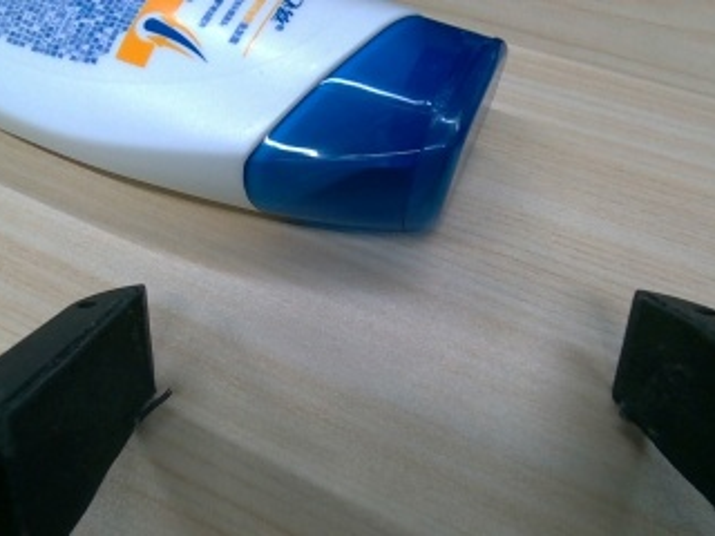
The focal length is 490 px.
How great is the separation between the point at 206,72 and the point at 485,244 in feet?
0.23

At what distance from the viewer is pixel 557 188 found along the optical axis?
4.83 inches

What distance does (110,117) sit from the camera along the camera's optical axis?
0.10 meters

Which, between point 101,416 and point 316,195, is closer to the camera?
point 101,416

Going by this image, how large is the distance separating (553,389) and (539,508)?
0.02 meters

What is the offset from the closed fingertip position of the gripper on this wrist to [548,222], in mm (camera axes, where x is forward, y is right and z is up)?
(5, 42, 17)

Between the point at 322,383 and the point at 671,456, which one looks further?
the point at 322,383

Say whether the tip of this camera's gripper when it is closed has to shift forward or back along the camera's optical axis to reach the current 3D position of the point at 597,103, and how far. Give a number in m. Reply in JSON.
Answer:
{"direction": "forward", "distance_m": 0.025}

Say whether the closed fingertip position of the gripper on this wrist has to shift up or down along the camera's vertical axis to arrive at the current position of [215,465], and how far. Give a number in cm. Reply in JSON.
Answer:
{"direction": "down", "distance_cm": 3.0}

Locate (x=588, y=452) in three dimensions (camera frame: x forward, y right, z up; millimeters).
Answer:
(94, 44, -35)

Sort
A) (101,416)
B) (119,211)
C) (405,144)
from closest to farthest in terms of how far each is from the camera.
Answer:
(101,416), (405,144), (119,211)

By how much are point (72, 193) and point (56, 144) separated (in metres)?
0.01

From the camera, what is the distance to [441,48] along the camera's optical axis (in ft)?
0.31

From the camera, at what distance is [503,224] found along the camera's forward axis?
117mm

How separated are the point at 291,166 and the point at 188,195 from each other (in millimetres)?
37

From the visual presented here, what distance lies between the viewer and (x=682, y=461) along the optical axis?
72mm

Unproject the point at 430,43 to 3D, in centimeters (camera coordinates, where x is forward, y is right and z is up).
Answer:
(9.5, 1.4, 4.4)

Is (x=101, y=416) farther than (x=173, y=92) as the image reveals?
No

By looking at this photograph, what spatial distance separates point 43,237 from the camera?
0.11m

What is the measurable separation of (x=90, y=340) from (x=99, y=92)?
0.06 m

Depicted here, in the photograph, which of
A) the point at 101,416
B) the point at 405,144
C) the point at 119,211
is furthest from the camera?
the point at 119,211

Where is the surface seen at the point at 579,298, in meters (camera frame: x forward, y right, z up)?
(0.109, 0.049, -0.007)

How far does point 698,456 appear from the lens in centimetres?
7.0

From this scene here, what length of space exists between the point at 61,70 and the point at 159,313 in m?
0.06

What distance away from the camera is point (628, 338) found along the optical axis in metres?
0.08

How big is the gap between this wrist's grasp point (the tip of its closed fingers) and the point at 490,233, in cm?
3.1

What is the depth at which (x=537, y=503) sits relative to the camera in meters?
0.09
